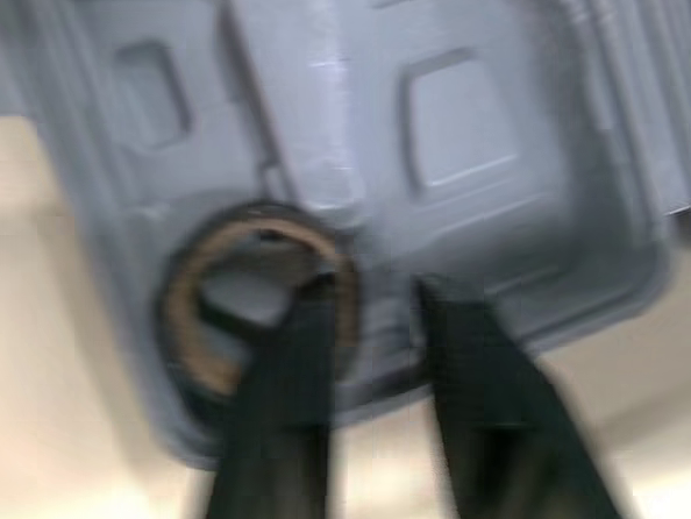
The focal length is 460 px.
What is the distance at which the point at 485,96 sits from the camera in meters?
0.108

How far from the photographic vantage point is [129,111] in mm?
96

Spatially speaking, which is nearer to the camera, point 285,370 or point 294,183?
point 285,370

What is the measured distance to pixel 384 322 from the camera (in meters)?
0.105

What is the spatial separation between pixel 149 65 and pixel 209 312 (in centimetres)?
5.5

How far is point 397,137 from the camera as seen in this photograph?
0.106 m

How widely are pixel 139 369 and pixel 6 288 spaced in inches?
1.64

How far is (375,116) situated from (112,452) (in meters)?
0.102

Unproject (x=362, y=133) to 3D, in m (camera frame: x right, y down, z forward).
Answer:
(0.004, -0.029, 0.104)

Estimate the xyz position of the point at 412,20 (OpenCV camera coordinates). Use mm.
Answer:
(16, -56, 105)

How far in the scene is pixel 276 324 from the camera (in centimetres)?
7.9

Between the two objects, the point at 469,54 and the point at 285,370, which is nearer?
the point at 285,370

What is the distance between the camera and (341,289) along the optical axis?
0.309 feet

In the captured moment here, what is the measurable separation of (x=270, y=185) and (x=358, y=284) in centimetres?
3.0

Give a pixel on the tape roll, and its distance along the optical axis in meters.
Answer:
(180, 319), 0.094 meters

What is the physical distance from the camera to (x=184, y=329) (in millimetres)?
94

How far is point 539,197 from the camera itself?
111 millimetres
